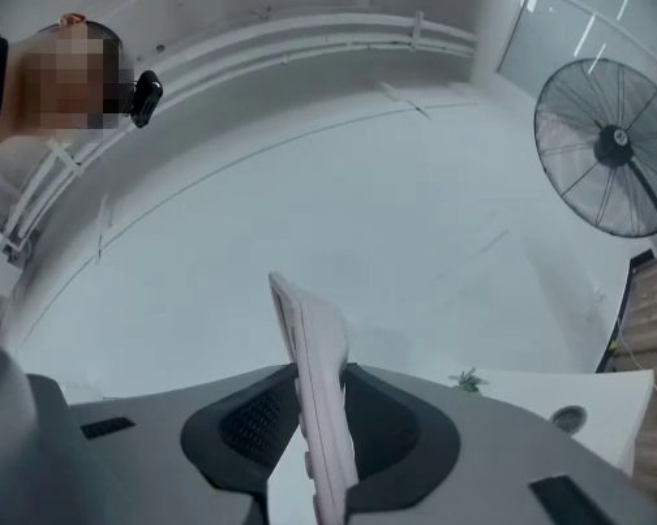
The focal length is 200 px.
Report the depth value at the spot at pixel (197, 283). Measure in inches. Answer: Approximately 29.0 in.
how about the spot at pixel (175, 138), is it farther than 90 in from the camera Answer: no
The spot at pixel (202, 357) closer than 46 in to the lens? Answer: yes
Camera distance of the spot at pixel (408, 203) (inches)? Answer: Somewhere near 32.4 in.
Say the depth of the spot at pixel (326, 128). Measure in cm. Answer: It's about 105.8 cm away.
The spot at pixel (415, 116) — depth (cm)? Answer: Around 108.9 cm.
